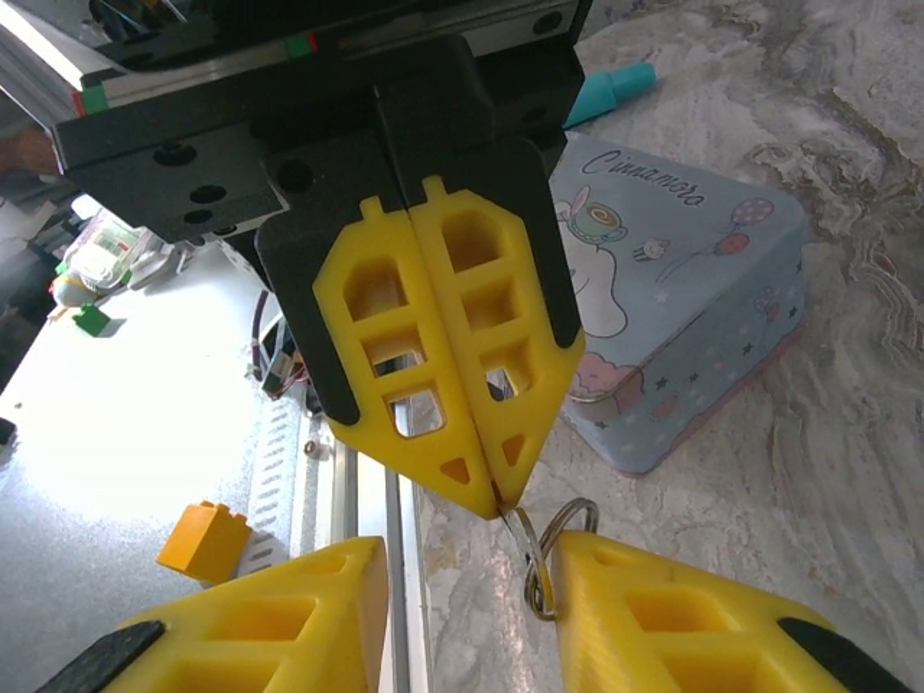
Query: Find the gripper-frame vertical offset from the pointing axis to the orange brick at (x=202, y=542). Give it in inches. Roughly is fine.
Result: down 7 inches
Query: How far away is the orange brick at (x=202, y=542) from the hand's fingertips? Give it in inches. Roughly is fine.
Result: approximately 12 inches
